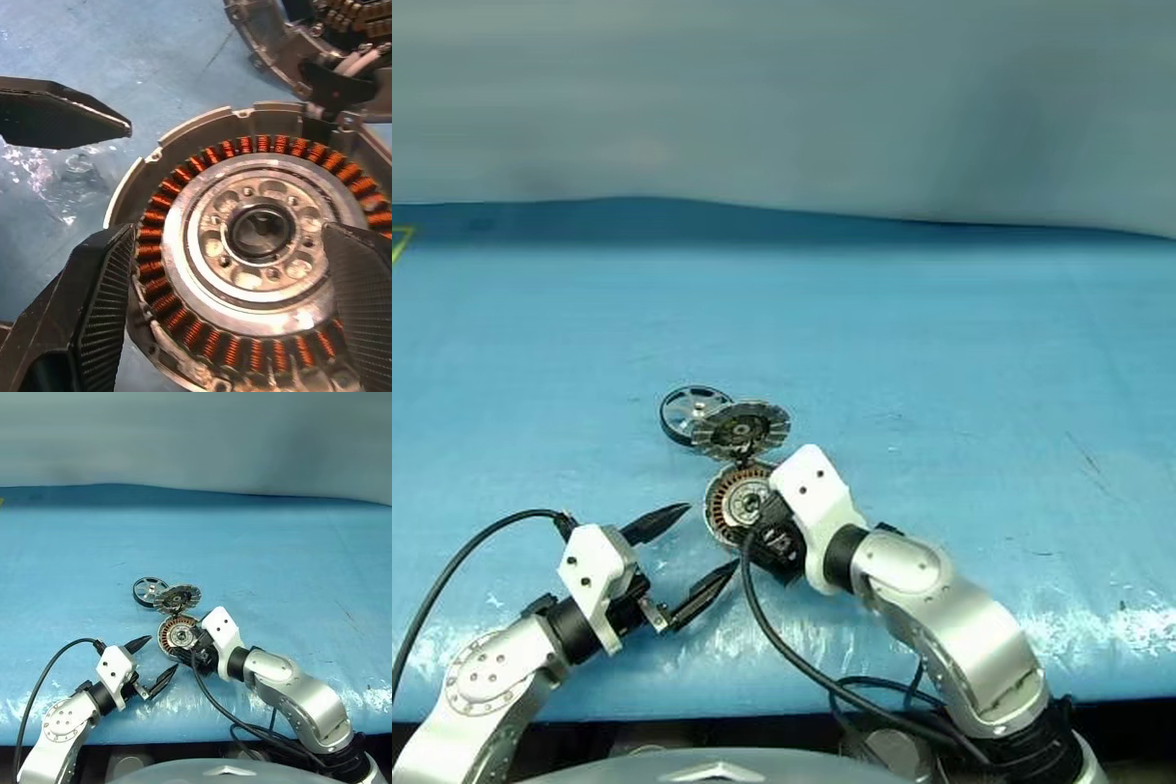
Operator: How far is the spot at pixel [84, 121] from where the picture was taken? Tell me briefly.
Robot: The spot at pixel [84, 121] sits about 0.136 meters away.
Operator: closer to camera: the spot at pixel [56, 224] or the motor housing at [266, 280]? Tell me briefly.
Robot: The motor housing at [266, 280] is closer.
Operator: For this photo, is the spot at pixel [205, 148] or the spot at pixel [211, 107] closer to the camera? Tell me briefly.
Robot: The closer one is the spot at pixel [205, 148].
